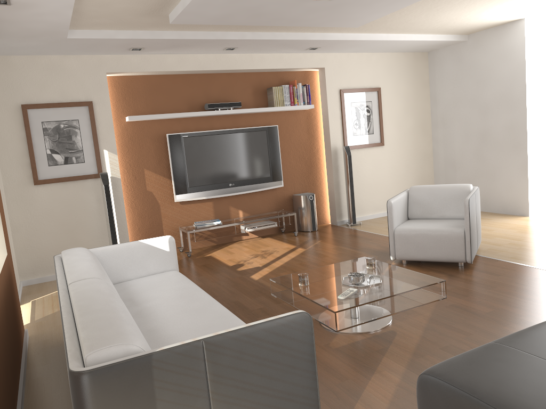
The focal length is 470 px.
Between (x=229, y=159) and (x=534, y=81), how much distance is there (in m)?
4.16

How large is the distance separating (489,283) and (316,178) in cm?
357

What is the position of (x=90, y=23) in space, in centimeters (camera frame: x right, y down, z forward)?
(-172, -170, 444)

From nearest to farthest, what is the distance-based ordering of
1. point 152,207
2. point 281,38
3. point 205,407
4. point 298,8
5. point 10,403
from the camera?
point 205,407, point 10,403, point 298,8, point 281,38, point 152,207

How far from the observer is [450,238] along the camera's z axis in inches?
172

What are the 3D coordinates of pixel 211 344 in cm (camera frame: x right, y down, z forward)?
(-22, 51, 173)

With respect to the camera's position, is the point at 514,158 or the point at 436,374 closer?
the point at 436,374

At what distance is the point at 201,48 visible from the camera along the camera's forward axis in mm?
5652

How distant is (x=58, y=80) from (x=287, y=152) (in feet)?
10.3

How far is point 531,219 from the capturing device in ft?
20.5

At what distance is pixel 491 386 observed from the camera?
180cm

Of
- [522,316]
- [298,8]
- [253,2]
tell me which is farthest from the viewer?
[298,8]

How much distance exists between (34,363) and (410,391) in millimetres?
2453

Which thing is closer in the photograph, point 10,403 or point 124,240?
point 10,403

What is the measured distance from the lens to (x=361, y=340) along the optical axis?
3.09 metres

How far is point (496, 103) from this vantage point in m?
6.60

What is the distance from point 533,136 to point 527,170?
453 millimetres

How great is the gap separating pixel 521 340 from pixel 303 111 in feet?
17.2

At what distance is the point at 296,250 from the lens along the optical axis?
5763 millimetres

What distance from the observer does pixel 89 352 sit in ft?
5.29

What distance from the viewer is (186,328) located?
257cm

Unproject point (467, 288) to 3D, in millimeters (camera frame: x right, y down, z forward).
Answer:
(1595, 687, 3870)
